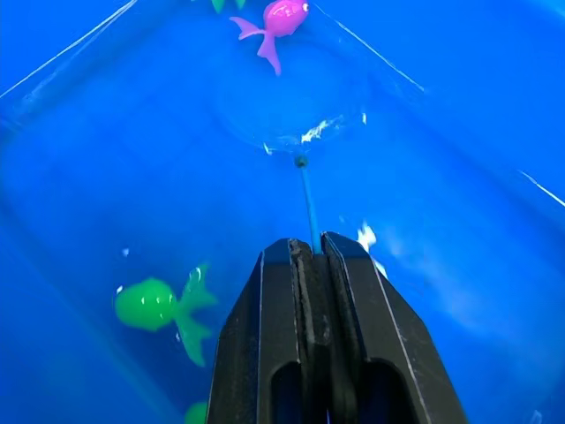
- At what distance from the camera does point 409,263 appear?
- Approximately 5.4 in.
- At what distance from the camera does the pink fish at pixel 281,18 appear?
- Approximately 6.0 in.
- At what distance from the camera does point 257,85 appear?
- Approximately 6.2 in.
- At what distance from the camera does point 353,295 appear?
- Approximately 2.6 in.
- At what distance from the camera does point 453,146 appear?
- Approximately 5.8 in.
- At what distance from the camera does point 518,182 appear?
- Approximately 5.6 in.
